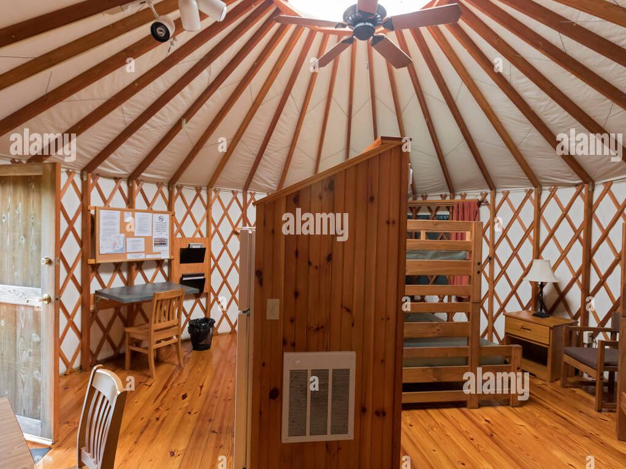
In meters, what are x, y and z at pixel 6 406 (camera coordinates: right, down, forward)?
(-1.09, 0.62, 1.18)

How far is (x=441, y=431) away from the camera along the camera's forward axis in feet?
7.97

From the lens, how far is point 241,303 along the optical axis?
1.86 metres

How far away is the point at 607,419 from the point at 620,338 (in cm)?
79

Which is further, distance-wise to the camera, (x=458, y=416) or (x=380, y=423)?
(x=458, y=416)

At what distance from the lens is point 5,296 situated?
2.36 metres

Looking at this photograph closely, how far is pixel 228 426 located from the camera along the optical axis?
246 cm

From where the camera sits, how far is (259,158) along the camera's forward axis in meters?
4.29

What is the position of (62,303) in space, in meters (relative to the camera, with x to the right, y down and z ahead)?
(-2.46, 0.68, 3.31)

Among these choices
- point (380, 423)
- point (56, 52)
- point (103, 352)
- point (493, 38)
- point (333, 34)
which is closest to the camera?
point (380, 423)

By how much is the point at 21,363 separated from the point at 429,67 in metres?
3.93

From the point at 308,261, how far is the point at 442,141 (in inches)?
124

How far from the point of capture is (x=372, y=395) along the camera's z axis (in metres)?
1.68

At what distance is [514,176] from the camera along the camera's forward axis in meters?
4.07

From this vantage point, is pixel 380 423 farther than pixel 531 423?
No

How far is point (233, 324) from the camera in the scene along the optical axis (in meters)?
4.88

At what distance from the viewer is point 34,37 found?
1.87 m

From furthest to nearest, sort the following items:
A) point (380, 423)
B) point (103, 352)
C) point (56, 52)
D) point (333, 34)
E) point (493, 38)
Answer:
point (103, 352), point (333, 34), point (493, 38), point (56, 52), point (380, 423)

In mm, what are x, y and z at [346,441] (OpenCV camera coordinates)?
(168, 1057, 1662)

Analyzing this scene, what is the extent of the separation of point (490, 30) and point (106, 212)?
391 centimetres

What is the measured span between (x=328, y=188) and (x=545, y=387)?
3133 millimetres

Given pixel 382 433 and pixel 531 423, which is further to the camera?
pixel 531 423

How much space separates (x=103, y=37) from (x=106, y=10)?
247 millimetres
